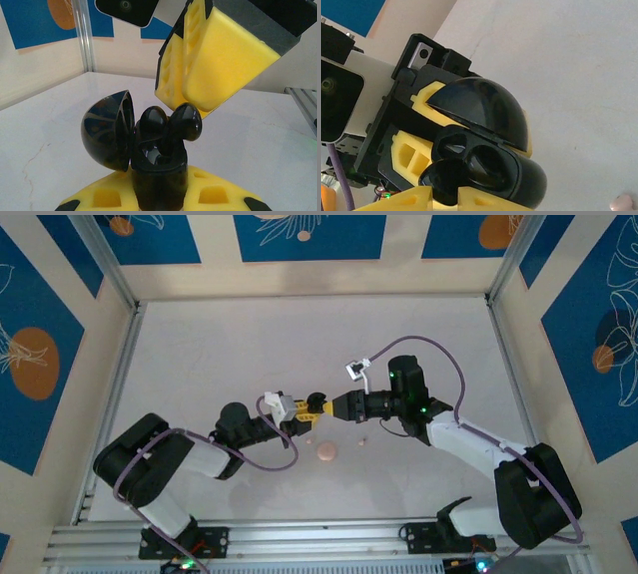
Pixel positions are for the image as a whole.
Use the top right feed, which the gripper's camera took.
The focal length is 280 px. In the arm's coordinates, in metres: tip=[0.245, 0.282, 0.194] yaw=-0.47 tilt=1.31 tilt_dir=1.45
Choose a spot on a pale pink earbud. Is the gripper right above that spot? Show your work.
Pale pink earbud: pixel (624, 206)
Where the gripper would land: (445, 198)
Offset right in the picture ≈ -0.010 m (measured in the arm's xy plane; from this camera angle, the point appears right of the landing spot)
Offset up in the picture ≈ 0.034 m (measured in the arm's xy plane; from this camera angle, the point appears below the landing spot)
Picture right, in the arm's axes = (cos(yaw), sin(yaw)) = (cos(-0.47), sin(-0.47)) = (0.892, -0.453)
Picture up, in the arm's axes = (-sin(yaw), cos(yaw)) = (0.453, 0.892)
Move = offset right · picture right + offset up · picture up = -0.010 · (0.892, -0.453) + 0.034 · (0.453, 0.892) = (0.006, 0.035) m
New position = tip + move = (0.245, 0.282) + (0.006, 0.035) = (0.251, 0.317) m
Distance to move = √(0.006² + 0.035²) = 0.036 m
Lined up (within 0.02 m)? 0.036 ≥ 0.02, so no
